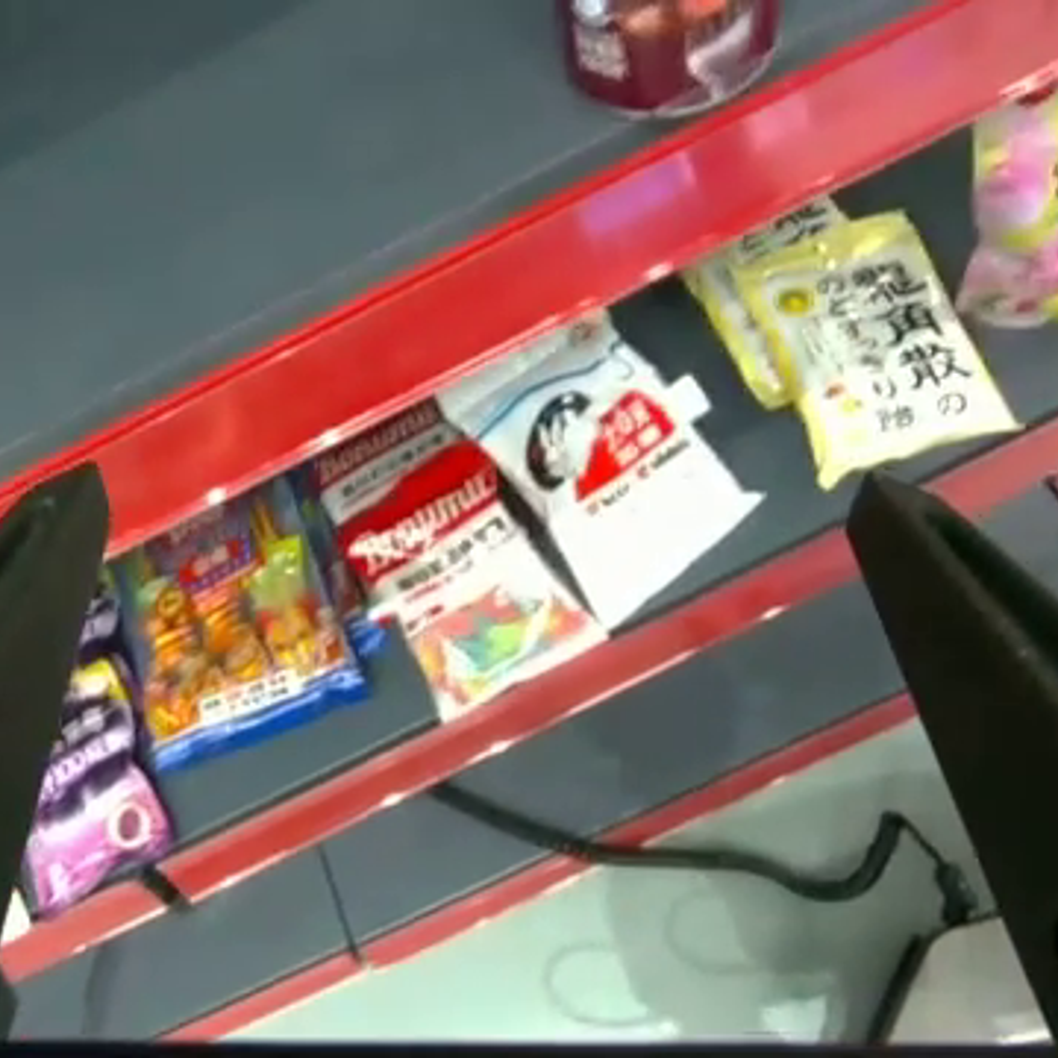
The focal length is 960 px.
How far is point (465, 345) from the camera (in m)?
0.306
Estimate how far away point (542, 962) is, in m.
1.040
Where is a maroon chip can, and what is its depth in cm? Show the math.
Location: (665, 57)
Edge pixels: (568, 58), (768, 58)
Size in the image = 768 - 568 = 200 px
True size ~ 5.7 cm
Distance from the camera = focal length * true size / size in the image = 960 * 5.7 / 200 = 27.4 cm
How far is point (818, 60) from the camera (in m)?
0.278
